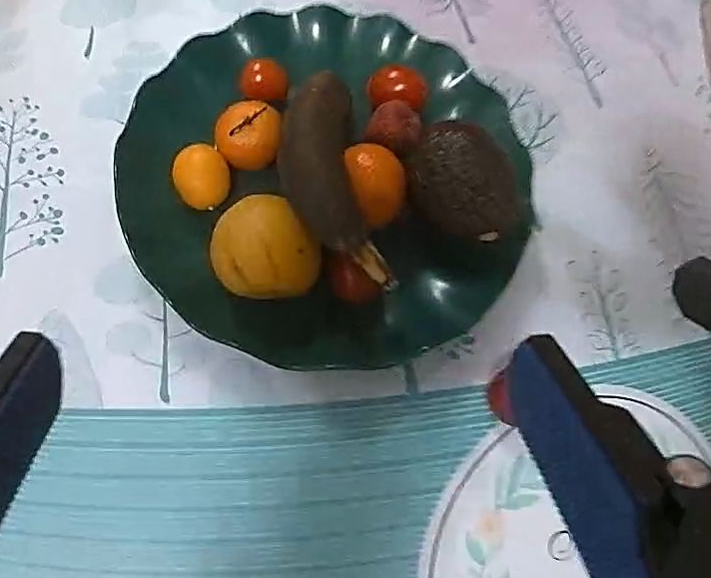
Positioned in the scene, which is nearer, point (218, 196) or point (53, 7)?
point (218, 196)

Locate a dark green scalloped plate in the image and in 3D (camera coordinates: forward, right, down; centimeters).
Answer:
[431, 314], at (32.0, 4.0, 1.4)

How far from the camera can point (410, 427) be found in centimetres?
31.1

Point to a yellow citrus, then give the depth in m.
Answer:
(264, 250), 0.282 m

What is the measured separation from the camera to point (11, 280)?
1.001 feet

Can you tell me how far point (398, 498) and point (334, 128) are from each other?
0.191 metres

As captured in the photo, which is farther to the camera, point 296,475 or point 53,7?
point 53,7

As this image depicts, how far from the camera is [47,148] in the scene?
0.338 m

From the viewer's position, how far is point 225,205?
333 mm

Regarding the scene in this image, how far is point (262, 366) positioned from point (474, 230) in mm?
129

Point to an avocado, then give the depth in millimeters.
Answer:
[461, 180], 304 millimeters

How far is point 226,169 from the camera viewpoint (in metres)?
0.321

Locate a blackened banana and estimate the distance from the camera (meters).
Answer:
(319, 155), 0.287 meters

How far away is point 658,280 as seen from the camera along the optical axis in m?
0.363

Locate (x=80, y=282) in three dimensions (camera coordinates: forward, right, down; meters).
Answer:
(0.312, -0.149, 0.000)

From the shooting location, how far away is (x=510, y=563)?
0.955 feet

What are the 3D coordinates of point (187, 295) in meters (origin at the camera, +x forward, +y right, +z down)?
(0.296, -0.082, 0.005)

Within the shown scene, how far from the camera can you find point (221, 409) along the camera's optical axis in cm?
30.1

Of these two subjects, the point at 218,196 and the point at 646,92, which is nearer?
the point at 218,196

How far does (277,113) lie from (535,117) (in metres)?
0.182

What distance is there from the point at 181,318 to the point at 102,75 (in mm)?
180
